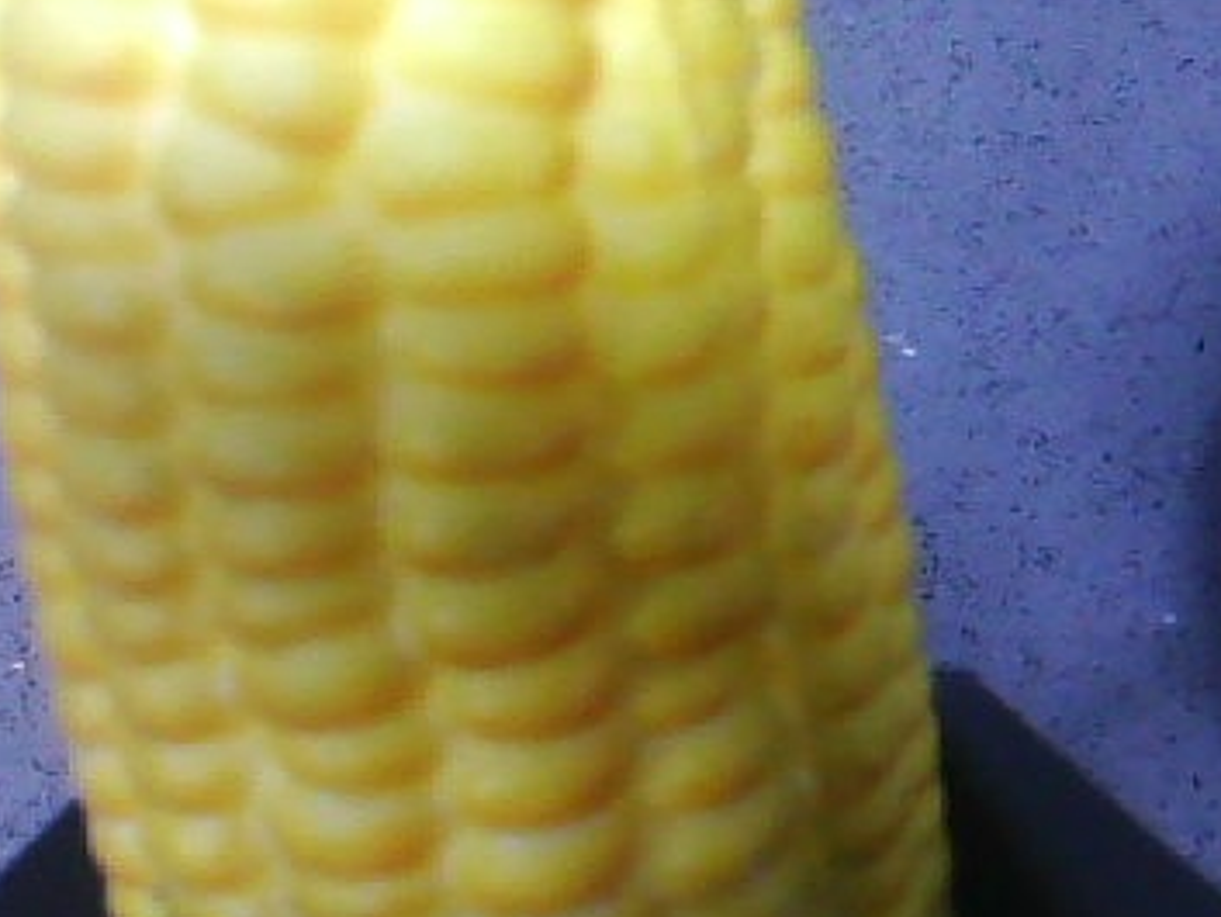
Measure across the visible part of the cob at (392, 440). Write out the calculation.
True size ≈ 4.2 cm
Opposite edges: (15, 505), (874, 358)
Apparent size = √((874 - 15)² + (505 - 358)²) = 871 px
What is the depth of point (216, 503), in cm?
7.5
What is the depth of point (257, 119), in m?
0.07
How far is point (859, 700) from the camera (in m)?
0.09
